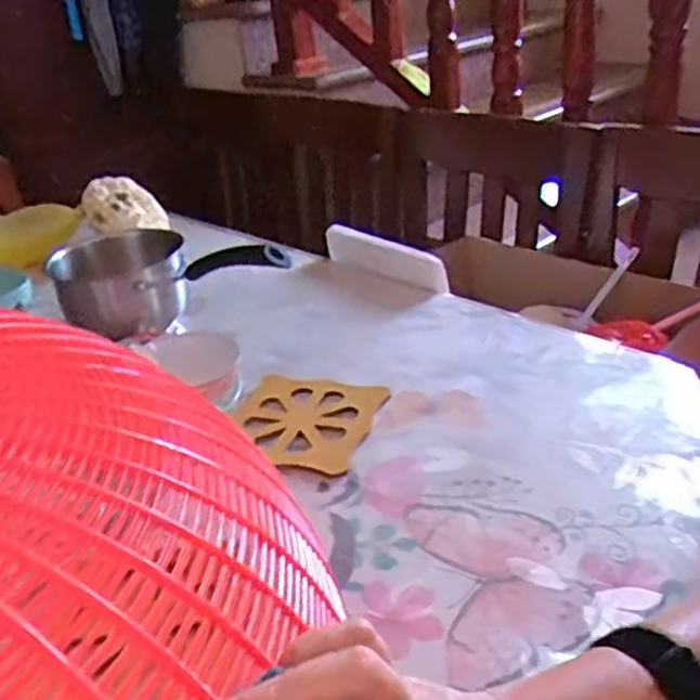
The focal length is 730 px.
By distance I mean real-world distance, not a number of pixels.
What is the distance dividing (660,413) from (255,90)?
1.416 m

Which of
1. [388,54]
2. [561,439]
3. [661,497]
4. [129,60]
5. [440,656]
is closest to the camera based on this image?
[440,656]

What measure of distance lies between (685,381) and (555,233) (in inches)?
30.68

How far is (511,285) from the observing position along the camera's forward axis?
1312 mm

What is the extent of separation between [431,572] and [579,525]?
12.0cm

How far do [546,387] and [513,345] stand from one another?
88mm

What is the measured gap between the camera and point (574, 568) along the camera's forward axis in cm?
51.3

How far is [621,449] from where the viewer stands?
621 mm

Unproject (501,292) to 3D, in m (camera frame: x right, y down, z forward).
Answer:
(0.276, -0.106, 1.341)

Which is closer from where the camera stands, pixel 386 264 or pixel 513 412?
pixel 513 412

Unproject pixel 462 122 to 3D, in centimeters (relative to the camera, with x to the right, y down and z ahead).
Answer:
(19.7, -39.8, 128.8)

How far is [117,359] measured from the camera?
39.2 cm

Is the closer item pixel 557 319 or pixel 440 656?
pixel 440 656

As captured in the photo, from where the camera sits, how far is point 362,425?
2.234ft

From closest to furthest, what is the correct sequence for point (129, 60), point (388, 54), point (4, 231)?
point (4, 231)
point (388, 54)
point (129, 60)

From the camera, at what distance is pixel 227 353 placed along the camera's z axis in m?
0.718

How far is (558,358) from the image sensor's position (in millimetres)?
760

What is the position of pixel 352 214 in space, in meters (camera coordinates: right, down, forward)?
(0.006, -0.310, 1.672)

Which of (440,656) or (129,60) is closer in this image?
(440,656)

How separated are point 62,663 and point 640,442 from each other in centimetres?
52.3

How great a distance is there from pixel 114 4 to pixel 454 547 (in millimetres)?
1649

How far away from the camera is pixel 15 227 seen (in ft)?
3.884

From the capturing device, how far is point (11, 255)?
1.178 m
